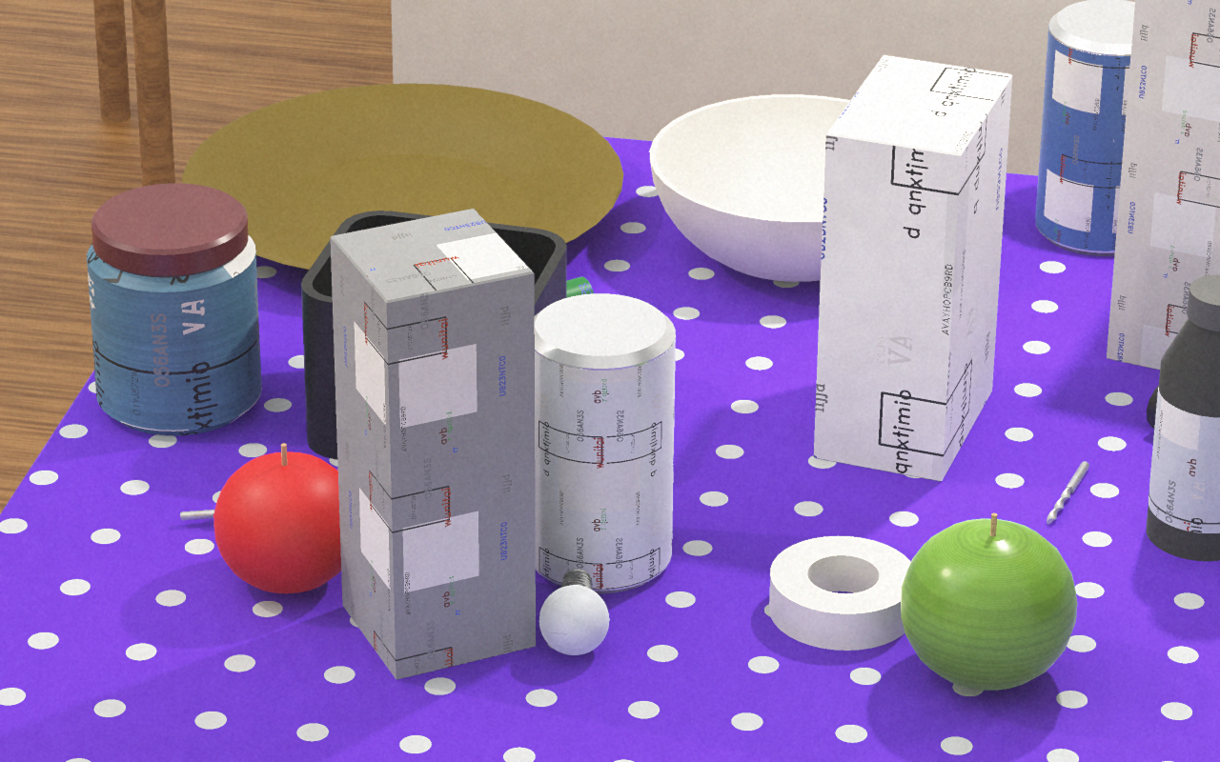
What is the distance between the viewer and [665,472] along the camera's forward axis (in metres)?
1.68

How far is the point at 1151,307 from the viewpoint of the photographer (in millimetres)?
1859

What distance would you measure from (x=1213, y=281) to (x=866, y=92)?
188 mm

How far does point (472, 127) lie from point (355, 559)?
0.49 metres

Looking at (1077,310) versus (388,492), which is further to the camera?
(1077,310)

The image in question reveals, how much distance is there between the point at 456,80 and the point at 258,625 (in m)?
0.88

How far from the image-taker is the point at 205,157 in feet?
6.65

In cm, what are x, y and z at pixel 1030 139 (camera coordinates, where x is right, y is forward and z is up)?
(27.1, 242.3, 15.6)

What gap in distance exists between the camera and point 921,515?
68.92 inches

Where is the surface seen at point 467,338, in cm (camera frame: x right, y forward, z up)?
(-5.9, 156.1, 1.8)

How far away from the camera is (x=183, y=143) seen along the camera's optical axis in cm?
352.4

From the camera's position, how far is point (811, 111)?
202.2 cm

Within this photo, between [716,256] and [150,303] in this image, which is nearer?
[150,303]

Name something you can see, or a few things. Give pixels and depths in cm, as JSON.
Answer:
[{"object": "plate", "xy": [406, 163], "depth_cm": 206.5}]

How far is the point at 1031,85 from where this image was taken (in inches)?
94.67

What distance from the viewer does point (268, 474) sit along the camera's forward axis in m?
1.66

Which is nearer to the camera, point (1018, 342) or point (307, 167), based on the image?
point (1018, 342)

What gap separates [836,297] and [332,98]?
0.45 meters
